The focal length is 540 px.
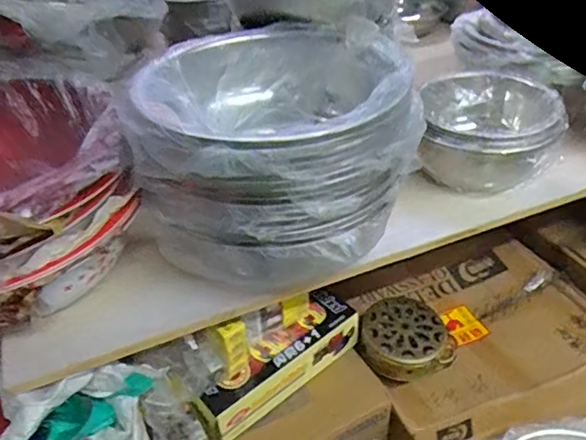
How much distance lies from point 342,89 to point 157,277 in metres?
0.392

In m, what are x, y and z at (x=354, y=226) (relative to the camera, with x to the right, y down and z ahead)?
(0.075, 0.008, 0.662)

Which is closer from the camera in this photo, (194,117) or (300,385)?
(194,117)

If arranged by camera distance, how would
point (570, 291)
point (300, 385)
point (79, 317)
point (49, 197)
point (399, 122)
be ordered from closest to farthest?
point (49, 197)
point (399, 122)
point (79, 317)
point (300, 385)
point (570, 291)

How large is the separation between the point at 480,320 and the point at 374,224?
531mm

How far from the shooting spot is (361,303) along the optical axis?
112.1 cm

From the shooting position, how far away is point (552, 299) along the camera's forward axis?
3.632 ft

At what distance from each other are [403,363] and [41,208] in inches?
23.35

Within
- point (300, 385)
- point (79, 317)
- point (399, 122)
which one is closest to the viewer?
point (399, 122)

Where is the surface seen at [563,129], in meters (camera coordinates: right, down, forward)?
(0.435, -0.145, 0.864)

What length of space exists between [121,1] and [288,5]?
409 millimetres

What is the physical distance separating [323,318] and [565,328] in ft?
1.626

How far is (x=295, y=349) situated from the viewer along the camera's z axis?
852 mm

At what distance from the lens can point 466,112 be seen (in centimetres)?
100.8

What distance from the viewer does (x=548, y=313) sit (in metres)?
1.086

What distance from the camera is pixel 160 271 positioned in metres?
0.719

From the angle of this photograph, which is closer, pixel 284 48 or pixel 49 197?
pixel 49 197

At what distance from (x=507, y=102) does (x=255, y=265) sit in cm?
57.0

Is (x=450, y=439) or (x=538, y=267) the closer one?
(x=450, y=439)

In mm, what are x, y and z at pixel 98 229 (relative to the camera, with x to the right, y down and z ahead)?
(-239, 12, 660)

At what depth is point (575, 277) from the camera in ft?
3.668

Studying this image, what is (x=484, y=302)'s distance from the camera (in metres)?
1.135

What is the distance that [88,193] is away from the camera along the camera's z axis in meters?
0.633
